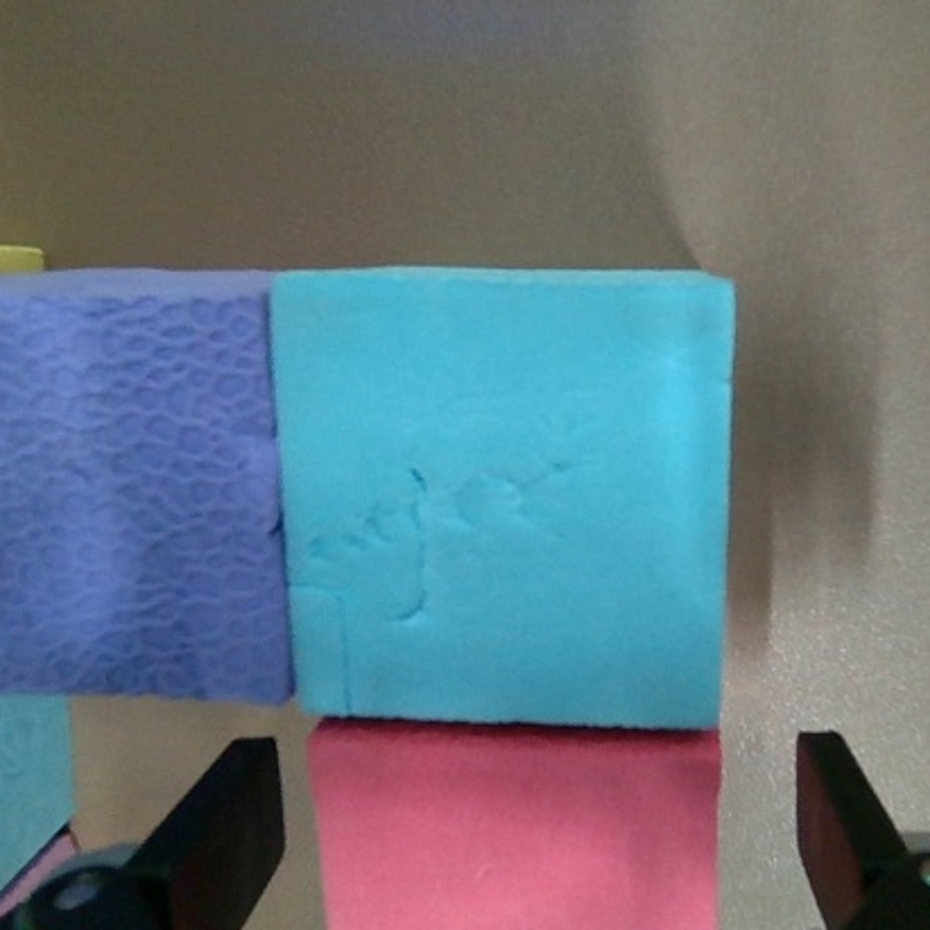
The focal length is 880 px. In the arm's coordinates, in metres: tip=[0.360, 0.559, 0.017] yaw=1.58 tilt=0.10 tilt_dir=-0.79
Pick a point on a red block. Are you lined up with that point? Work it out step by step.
Red block: at (514, 845)
Where the gripper would land: (540, 745)
Offset right in the image ~ 0.001 m
Offset up in the image ~ 0.007 m, ignoring height (the point only appears below the landing spot because of the viewpoint)
Image right, in the arm's axes = (cos(yaw), sin(yaw)) = (cos(1.58), sin(1.58)) = (-0.009, 1.000)
Image up, in the arm's axes = (-sin(yaw), cos(yaw)) = (-1.000, -0.009)
Move = offset right * image right + offset up * image up = 0.001 * (-0.009, 1.000) + 0.007 * (-1.000, -0.009) = (-0.007, 0.001) m
Target = tip + move = (0.360, 0.559) + (-0.007, 0.001) = (0.353, 0.560) m
Length of the move = sqrt((-0.007)**2 + 0.001**2) = 0.007 m
Lined up (within 0.02 m)? 0.007 < 0.02, so yes
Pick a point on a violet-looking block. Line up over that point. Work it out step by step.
Violet-looking block: at (87, 480)
Where the gripper would land: (540, 745)
Offset right in the image ~ -0.053 m
Offset up in the image ~ 0.061 m
Image right, in the arm's axes = (cos(yaw), sin(yaw)) = (cos(1.58), sin(1.58)) = (-0.009, 1.000)
Image up, in the arm's axes = (-sin(yaw), cos(yaw)) = (-1.000, -0.009)
Move = offset right * image right + offset up * image up = -0.053 * (-0.009, 1.000) + 0.061 * (-1.000, -0.009) = (-0.061, -0.054) m
Target = tip + move = (0.360, 0.559) + (-0.061, -0.054) = (0.299, 0.505) m
Length of the move = sqrt((-0.061)**2 + (-0.054)**2) = 0.081 m
Lined up to begin with (within 0.02 m)? 0.081 >= 0.02, so no
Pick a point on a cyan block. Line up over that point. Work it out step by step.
Cyan block: at (501, 489)
Where the gripper would land: (540, 745)
Offset right in the image ~ 0.001 m
Offset up in the image ~ 0.059 m
Image right, in the arm's axes = (cos(yaw), sin(yaw)) = (cos(1.58), sin(1.58)) = (-0.009, 1.000)
Image up, in the arm's axes = (-sin(yaw), cos(yaw)) = (-1.000, -0.009)
Move = offset right * image right + offset up * image up = 0.001 * (-0.009, 1.000) + 0.059 * (-1.000, -0.009) = (-0.059, 0.000) m
Target = tip + move = (0.360, 0.559) + (-0.059, 0.000) = (0.301, 0.559) m
Length of the move = sqrt((-0.059)**2 + 0.000**2) = 0.059 m
Lined up to begin with (within 0.02 m)? 0.059 >= 0.02, so no
